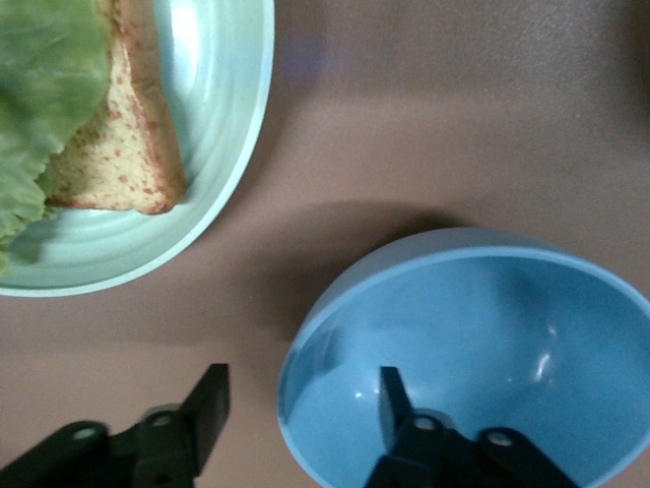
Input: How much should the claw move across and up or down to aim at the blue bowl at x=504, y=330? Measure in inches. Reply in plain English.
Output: Shift it 3.6 in right and 0.9 in up.
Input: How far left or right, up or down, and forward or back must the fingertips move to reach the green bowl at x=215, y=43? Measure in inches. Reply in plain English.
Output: I'd say 1.1 in left, 5.2 in up and 0.9 in back.
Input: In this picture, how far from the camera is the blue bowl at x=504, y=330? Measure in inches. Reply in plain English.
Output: Roughly 7.1 in from the viewpoint.
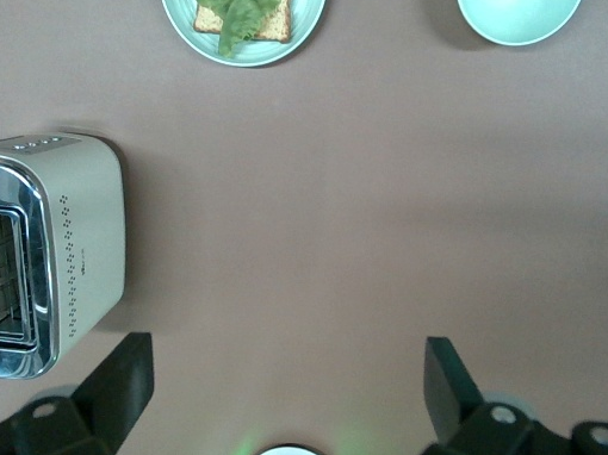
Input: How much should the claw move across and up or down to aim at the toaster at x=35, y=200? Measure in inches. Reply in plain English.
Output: Shift it 10.6 in left and 0.9 in up.
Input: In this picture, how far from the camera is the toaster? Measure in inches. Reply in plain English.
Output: Roughly 17.7 in from the viewpoint.
